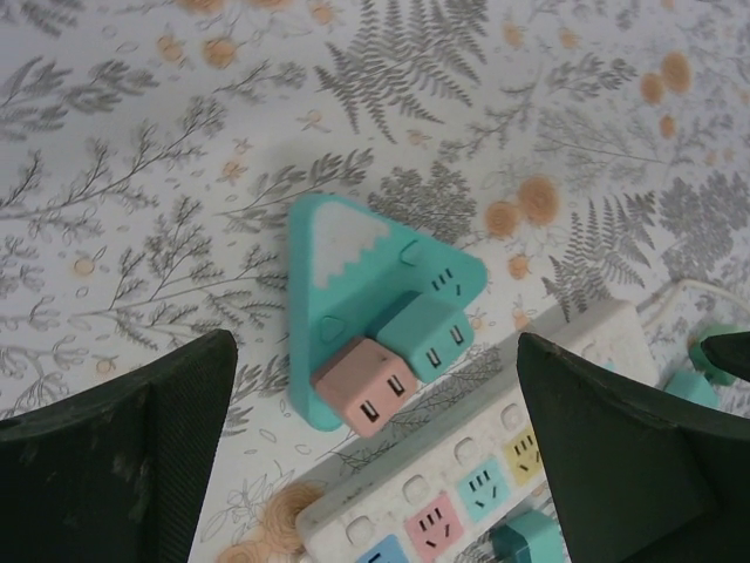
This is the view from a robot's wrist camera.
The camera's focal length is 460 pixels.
Q: Consider the teal plug @ 530,538. Is the pink plug @ 366,381 to its right or its left in the image?
A: left
Q: Measured from the gripper's fingertips, which is farther: the white power strip or the teal socket block @ 428,333?
A: the white power strip
Q: The teal socket block @ 428,333 stays where it is. Does the teal plug @ 530,538 need to move up or down in the image to get there?
A: up
